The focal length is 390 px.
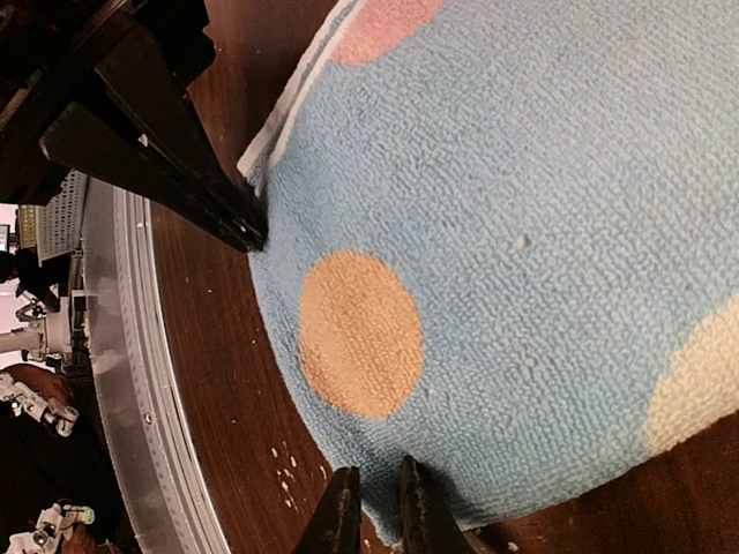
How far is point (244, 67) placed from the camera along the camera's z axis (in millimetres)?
163

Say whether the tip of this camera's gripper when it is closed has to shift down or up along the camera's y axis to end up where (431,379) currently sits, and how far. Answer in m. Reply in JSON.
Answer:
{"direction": "up", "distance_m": 0.031}

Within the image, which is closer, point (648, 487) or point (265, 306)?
point (648, 487)

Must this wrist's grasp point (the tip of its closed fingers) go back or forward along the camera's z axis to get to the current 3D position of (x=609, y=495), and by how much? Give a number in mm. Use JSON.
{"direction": "back", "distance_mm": 29}

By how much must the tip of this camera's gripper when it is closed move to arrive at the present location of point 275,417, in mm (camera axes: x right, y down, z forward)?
(-41, 2, 52)

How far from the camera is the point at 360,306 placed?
0.098 m

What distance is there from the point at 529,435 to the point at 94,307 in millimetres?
654

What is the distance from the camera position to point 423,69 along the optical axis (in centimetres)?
8.0

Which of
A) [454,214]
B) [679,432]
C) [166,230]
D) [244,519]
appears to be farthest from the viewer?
[166,230]

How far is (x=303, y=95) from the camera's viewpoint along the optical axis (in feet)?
0.356

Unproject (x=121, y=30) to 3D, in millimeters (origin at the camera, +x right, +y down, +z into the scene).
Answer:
(-74, -72, 83)

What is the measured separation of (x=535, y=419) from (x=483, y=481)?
0.066ft

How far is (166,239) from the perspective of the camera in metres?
0.231

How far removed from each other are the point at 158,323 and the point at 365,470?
0.211m

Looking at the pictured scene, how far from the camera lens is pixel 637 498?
59 millimetres

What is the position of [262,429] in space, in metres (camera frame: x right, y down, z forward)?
(-0.047, 0.066, 0.152)

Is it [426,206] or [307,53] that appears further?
[307,53]

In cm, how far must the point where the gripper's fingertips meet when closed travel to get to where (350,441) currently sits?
1.5

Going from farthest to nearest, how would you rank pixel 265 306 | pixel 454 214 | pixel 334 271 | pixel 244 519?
pixel 244 519
pixel 265 306
pixel 334 271
pixel 454 214

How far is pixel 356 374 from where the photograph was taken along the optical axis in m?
0.100

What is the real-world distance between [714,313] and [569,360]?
0.027 metres

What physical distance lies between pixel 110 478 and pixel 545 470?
3.215 ft

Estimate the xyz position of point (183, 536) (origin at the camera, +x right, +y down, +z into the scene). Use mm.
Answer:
(-167, 228, 260)

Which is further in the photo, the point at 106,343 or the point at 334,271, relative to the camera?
the point at 106,343

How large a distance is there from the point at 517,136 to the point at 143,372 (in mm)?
320

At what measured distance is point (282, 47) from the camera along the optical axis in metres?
0.140

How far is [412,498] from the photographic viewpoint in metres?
0.076
